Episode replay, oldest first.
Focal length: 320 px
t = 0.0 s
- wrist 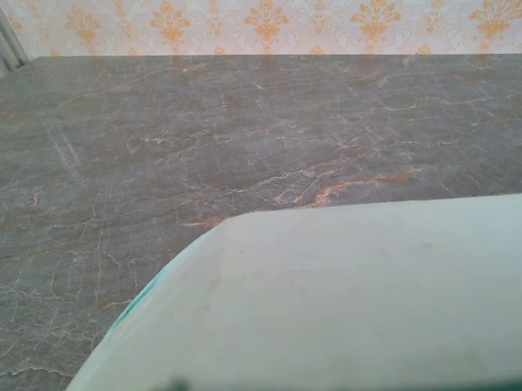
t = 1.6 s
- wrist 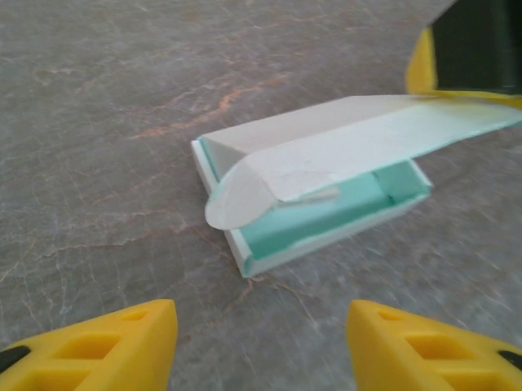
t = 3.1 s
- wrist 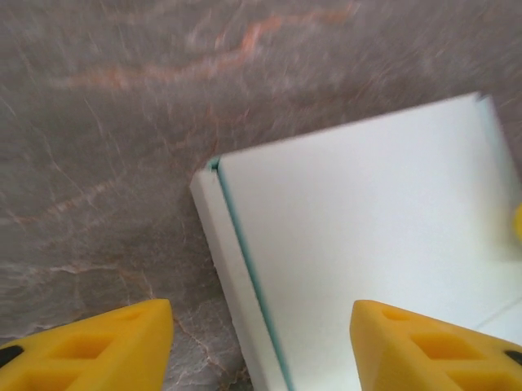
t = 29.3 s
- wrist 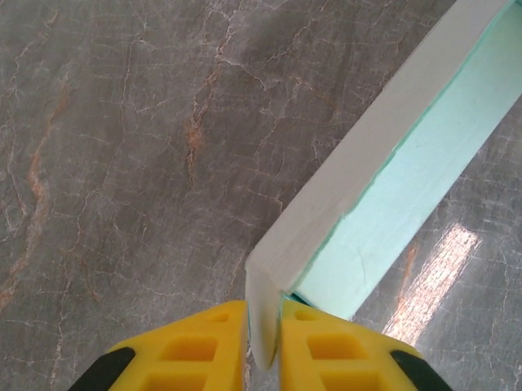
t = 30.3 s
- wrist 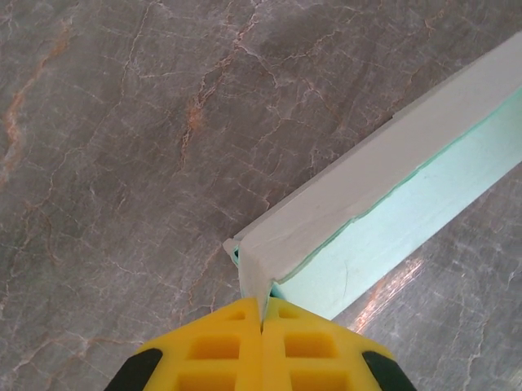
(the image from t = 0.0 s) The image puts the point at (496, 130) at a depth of 276 mm.
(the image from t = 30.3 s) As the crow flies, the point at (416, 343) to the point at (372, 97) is 175 mm.
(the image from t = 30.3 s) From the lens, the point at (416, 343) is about 217 mm away.
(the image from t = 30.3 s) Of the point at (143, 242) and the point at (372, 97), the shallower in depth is the point at (143, 242).
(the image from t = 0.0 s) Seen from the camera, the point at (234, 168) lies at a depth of 262 mm.
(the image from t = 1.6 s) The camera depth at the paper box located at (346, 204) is 271 mm.
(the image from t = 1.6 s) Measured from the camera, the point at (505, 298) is 242 mm away.
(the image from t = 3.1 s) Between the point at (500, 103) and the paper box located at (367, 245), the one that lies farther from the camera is the point at (500, 103).
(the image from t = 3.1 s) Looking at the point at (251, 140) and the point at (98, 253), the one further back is the point at (251, 140).
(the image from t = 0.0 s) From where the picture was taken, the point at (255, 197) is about 236 mm away.
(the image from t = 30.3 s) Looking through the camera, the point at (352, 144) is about 227 mm away.
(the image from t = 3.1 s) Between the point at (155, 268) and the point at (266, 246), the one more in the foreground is the point at (266, 246).
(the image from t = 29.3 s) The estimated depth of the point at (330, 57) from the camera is 234 mm.
